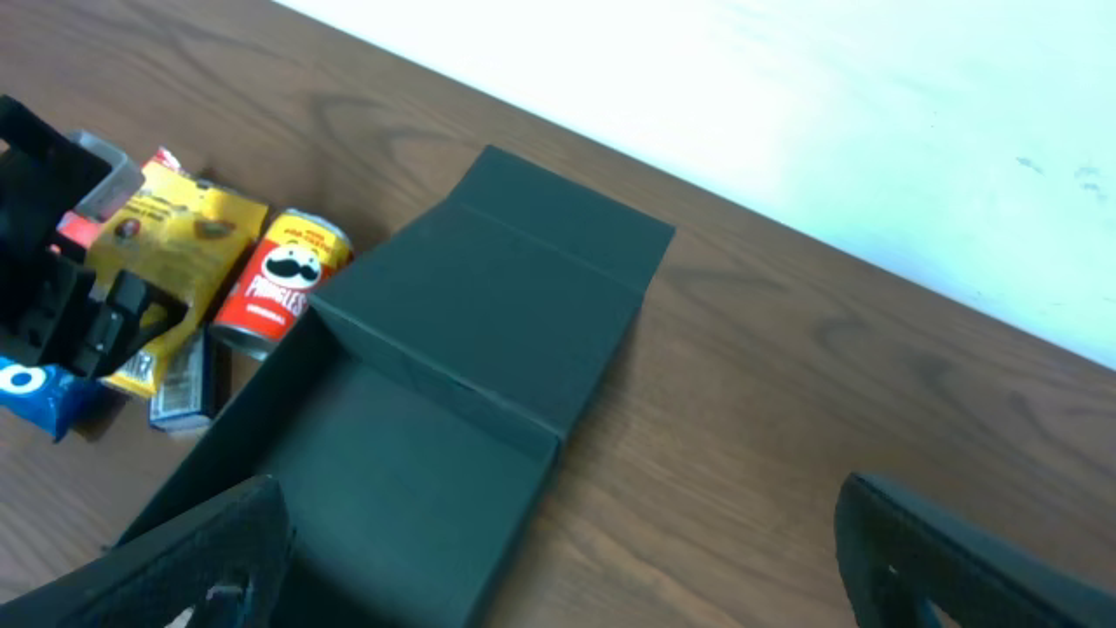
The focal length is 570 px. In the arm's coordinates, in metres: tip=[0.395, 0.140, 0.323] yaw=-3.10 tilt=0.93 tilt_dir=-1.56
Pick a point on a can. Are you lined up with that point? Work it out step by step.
Can: pixel (304, 252)
Spot straight below the gripper: (531, 592)
Gap right in the image: about -0.174 m
Gap up in the image: about 0.221 m
Image right, in the arm's axes = (cos(yaw), sin(yaw)) = (cos(-3.10), sin(-3.10)) = (-0.999, -0.042)
Image up, in the arm's axes = (-sin(yaw), cos(yaw)) = (0.042, -0.999)
Move = gap right * image right + gap up * image up = -0.174 * (-0.999, -0.042) + 0.221 * (0.042, -0.999) = (0.183, -0.213) m
New position = tip + move = (0.395, 0.140) + (0.183, -0.213) = (0.578, -0.073) m
Distance to move = sqrt(0.183^2 + (-0.213)^2) = 0.281 m
Lined up (within 0.02 m)? 0.281 >= 0.02, so no
